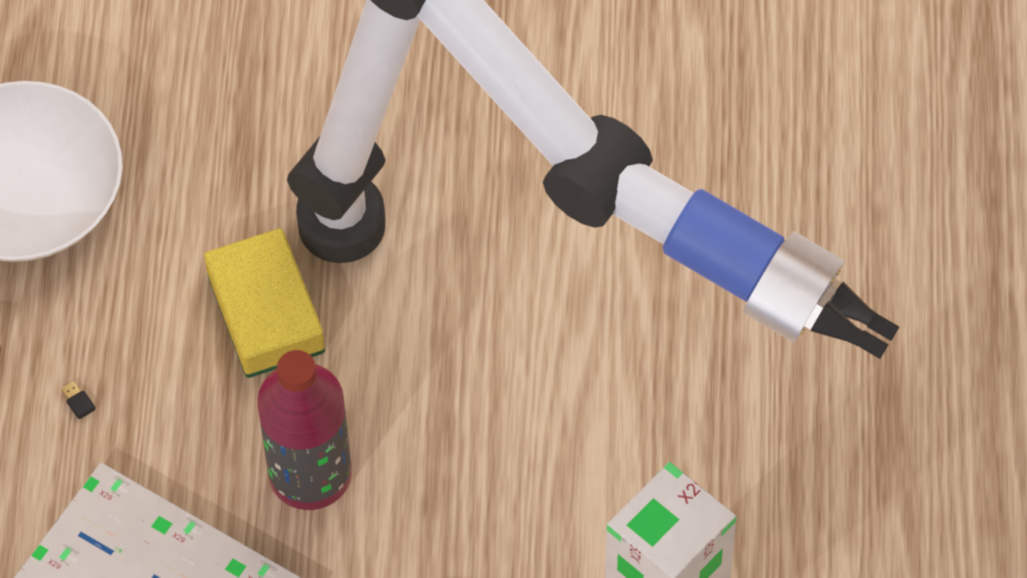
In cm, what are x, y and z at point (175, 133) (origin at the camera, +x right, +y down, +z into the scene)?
(-29.1, -13.3, 323.3)

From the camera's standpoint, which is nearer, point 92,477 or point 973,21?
point 92,477

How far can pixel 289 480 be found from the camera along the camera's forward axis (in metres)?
3.017

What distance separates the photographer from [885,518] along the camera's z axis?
3.051 meters

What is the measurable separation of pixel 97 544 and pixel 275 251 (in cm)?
29.4

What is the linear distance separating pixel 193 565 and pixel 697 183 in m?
0.552

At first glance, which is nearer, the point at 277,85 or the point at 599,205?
the point at 599,205

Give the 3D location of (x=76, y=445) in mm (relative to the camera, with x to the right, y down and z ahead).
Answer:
(-359, 129, 3091)

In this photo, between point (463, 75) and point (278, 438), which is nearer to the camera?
point (278, 438)

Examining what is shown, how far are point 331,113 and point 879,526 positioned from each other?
0.556m

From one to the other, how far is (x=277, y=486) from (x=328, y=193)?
0.243m

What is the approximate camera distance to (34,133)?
3.220 m

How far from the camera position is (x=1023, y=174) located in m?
3.204

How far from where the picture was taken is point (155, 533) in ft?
9.935

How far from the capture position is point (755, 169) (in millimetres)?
3210

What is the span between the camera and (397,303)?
10.339 feet

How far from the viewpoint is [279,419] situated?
2.941 meters
